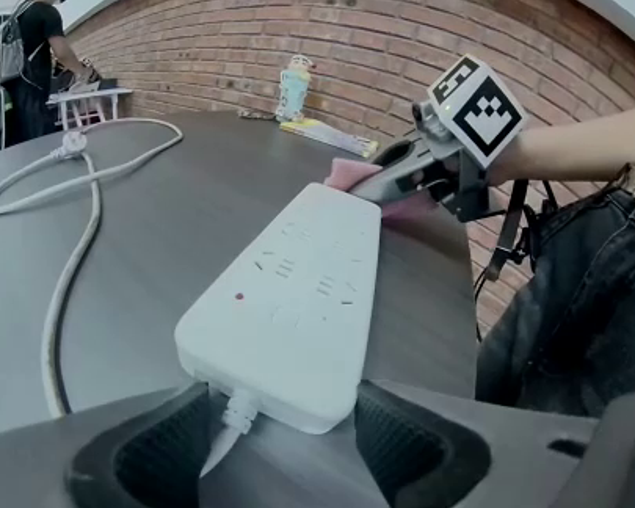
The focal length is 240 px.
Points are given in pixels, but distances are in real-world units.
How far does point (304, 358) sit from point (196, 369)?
0.05 m

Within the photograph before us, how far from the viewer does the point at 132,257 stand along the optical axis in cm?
14.3

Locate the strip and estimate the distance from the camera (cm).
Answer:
(290, 281), 13.1 cm

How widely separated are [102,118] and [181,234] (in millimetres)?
1974

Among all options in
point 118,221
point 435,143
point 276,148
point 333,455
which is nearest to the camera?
point 333,455

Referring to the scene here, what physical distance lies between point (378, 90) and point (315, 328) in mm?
833

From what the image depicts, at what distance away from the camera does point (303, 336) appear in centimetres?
10.5

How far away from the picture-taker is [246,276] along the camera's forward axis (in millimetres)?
123

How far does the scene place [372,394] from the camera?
79mm

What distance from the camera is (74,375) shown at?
2.84 inches

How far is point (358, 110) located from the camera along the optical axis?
74.6 centimetres

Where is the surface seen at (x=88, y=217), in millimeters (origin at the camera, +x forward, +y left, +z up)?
(158, 208, 38)

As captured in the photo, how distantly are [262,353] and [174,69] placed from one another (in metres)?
1.59

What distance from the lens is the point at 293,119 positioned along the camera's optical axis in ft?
2.41

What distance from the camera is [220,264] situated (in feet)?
0.54

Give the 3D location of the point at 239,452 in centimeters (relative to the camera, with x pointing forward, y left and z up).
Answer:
(7.9, 3.1, -8.6)

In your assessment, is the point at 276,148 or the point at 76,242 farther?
the point at 276,148

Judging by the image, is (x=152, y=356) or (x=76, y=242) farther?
(x=76, y=242)
